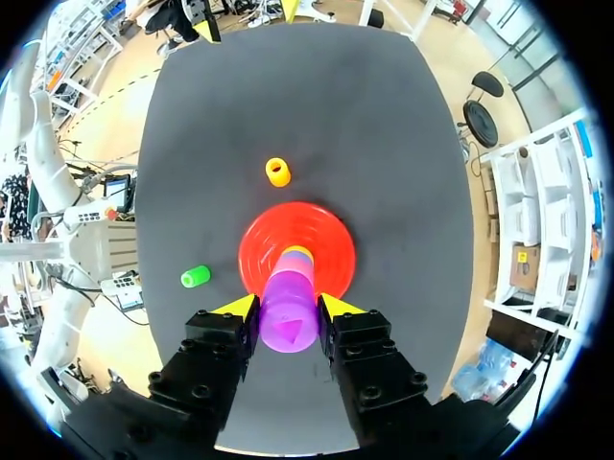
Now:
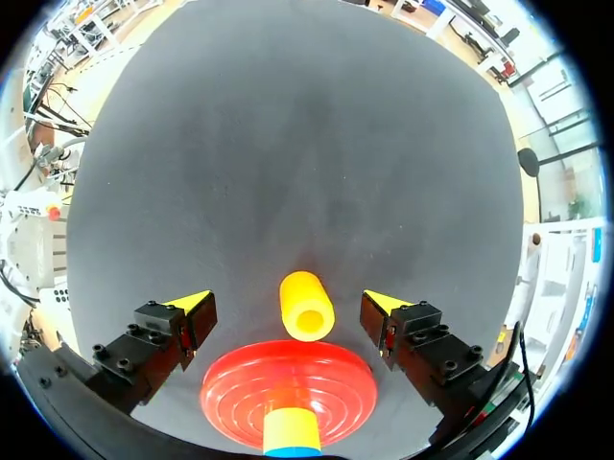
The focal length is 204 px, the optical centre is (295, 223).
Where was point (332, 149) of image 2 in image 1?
[279, 116]
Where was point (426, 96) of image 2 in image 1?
[327, 71]
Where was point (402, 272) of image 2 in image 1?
[330, 157]
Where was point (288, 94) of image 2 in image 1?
[253, 100]
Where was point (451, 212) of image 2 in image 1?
[354, 123]
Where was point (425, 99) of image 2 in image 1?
[326, 73]
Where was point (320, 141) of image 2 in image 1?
[273, 115]
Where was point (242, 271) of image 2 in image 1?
[252, 176]
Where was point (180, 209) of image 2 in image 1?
[217, 161]
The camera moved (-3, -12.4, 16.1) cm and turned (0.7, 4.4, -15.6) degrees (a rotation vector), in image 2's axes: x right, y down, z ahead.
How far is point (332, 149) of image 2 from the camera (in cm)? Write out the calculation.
Match in image 1: (279, 116)
Lens distortion: too large to triangulate
Depth by eye ≈ 14.8 cm
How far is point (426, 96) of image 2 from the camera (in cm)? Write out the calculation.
Match in image 1: (327, 71)
Lens distortion: too large to triangulate
Depth by eye ≈ 15.5 cm
